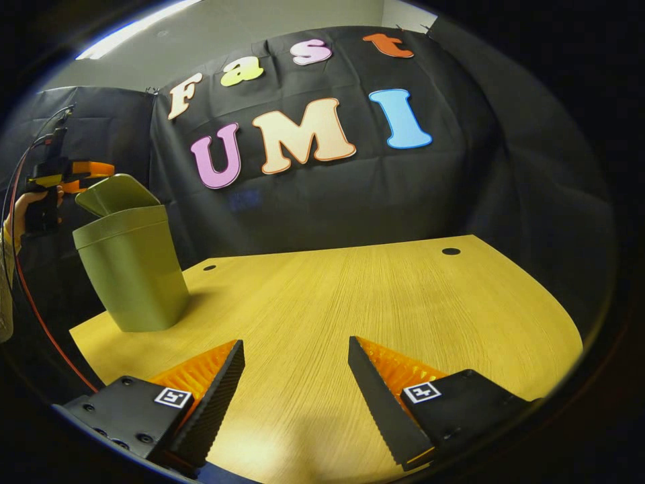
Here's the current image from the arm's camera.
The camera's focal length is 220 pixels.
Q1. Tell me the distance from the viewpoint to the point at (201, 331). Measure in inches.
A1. About 13.0 inches from the camera.

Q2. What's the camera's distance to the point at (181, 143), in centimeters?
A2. 81.2 centimeters or so.

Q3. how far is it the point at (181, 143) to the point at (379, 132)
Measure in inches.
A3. About 34.8 inches, straight-line.

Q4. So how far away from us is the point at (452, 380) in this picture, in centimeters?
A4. 6.7 centimeters or so.

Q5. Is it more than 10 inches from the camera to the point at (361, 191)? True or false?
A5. True

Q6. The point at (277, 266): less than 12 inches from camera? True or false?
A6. False

